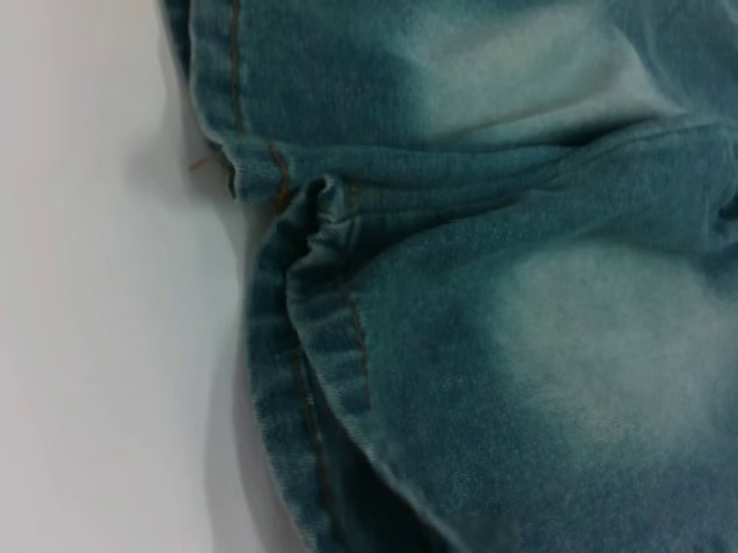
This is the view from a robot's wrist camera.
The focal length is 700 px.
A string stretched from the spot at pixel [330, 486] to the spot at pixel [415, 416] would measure 3 cm.
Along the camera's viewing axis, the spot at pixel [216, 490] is 17 cm out.
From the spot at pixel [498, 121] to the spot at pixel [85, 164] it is 16 cm.
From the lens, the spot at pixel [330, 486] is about 19 cm away.
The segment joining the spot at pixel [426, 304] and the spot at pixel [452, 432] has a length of 4 cm.
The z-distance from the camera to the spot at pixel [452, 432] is 21 cm.
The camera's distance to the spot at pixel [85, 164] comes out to 18 cm.
